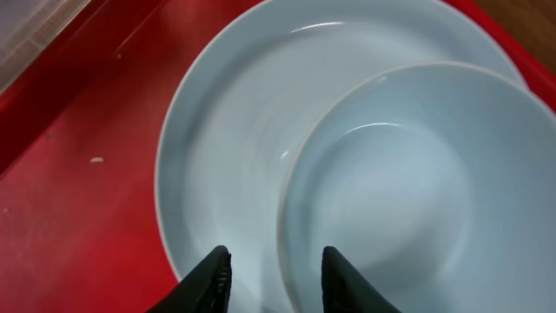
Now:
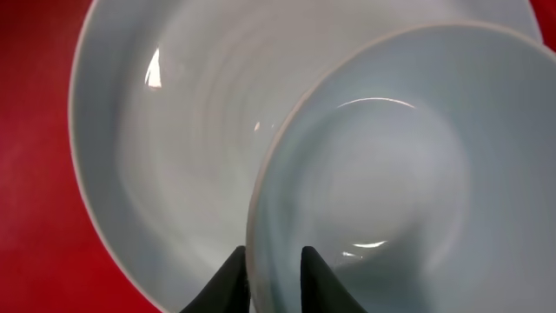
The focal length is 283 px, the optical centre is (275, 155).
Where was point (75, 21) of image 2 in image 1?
[165, 104]
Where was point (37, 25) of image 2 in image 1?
[139, 108]
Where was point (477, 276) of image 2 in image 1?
out of view
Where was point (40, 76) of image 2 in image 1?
[138, 146]
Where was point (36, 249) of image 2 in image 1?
[125, 285]
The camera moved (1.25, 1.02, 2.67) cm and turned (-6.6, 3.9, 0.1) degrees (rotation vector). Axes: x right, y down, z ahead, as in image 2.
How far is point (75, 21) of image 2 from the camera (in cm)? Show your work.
Match in image 1: (165, 104)
Lens distortion: small
Without the rotation = (165, 104) rotated by (6.6, -3.9, -0.1) degrees = (138, 68)
Shift in x = 138 - 75 = 63 px
Pixels from centre = 138 - 275 = -137 px
Depth = (focal length × move right - pixels from centre × move ahead) / shift = (283 × 1.25 - (-137) × 2.67) / 63 = (353.75 - (-365.79)) / 63 = 719.54 / 63 = 11.4 cm
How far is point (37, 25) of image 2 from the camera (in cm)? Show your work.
Match in image 1: (139, 108)
Lens distortion: small
Without the rotation = (139, 108) rotated by (6.6, -3.9, -0.1) degrees = (110, 72)
Shift in x = 110 - 37 = 73 px
Pixels from centre = 110 - 275 = -165 px
Depth = (focal length × move right - pixels from centre × move ahead) / shift = (283 × 1.25 - (-165) × 2.67) / 73 = (353.75 - (-440.55)) / 73 = 794.3 / 73 = 10.9 cm
